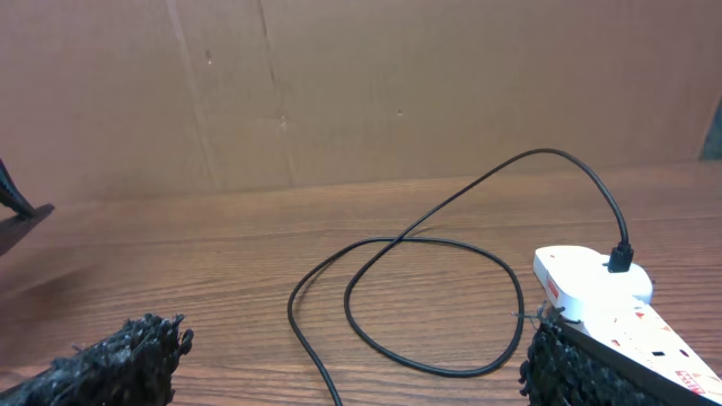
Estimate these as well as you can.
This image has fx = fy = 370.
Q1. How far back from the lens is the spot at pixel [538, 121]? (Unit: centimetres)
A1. Roughly 57.3 centimetres.

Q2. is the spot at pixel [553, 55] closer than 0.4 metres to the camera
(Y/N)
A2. N.

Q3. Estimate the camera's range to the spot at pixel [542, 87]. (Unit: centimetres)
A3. Roughly 55.0 centimetres.

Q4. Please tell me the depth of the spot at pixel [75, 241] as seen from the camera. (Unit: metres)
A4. Roughly 0.559 metres.

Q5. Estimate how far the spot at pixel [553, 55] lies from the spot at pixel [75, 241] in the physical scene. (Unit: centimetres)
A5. Roughly 77.1 centimetres.

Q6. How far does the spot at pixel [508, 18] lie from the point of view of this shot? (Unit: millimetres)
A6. Roughly 512 millimetres.

